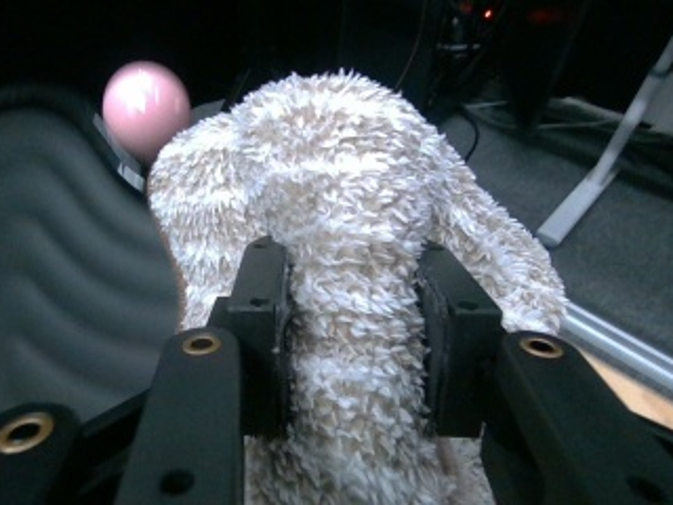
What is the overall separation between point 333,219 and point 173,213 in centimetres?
6.1

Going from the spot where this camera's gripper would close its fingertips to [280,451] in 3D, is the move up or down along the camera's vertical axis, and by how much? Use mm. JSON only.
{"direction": "down", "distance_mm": 31}

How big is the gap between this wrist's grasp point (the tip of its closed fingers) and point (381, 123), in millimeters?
45

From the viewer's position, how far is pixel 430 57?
4.608ft

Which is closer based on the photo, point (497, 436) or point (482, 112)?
point (497, 436)

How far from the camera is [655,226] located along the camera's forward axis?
143.7cm

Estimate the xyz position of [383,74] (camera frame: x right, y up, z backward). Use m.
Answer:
(0.143, 0.549, -1.427)

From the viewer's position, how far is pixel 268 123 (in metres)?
0.132

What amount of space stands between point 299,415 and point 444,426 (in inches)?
1.05

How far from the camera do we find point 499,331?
8.0 centimetres

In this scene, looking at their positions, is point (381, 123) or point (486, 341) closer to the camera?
point (486, 341)

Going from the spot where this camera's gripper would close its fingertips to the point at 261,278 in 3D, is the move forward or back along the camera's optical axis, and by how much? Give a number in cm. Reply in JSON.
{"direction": "back", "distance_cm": 2.6}

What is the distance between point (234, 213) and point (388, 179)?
4.6cm

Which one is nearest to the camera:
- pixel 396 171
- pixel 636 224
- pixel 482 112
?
pixel 396 171

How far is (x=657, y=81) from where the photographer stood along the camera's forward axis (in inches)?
50.56

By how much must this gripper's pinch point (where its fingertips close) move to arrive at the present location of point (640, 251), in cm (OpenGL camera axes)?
(85.5, 0.9, -124.8)

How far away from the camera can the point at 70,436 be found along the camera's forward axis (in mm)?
55

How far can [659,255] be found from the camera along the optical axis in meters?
1.351

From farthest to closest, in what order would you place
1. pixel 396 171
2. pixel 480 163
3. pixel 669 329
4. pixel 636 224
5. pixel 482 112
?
pixel 482 112
pixel 480 163
pixel 636 224
pixel 669 329
pixel 396 171

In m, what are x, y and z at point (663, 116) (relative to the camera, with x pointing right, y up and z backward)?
(0.906, 0.378, -1.346)

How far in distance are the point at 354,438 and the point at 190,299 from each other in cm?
6.4

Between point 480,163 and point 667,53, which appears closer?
point 667,53

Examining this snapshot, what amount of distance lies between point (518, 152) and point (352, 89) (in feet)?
5.495

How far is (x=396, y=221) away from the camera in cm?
10.1

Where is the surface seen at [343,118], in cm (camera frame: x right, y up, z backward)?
(0.2, 3.7, -12.6)

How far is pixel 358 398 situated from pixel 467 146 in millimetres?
1712

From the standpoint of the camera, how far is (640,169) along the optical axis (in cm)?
162.3
